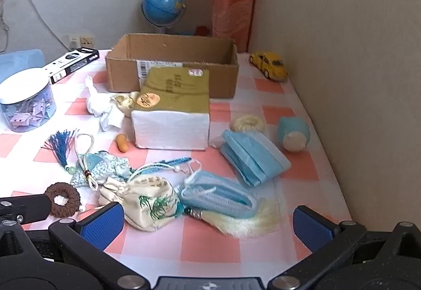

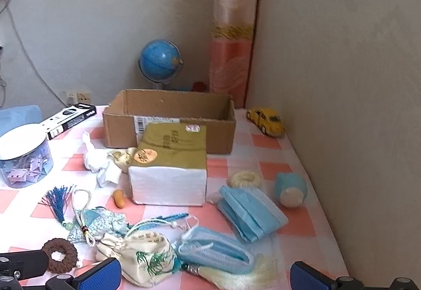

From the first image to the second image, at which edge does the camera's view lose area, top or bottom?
Bottom
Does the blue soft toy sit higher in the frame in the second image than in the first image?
No
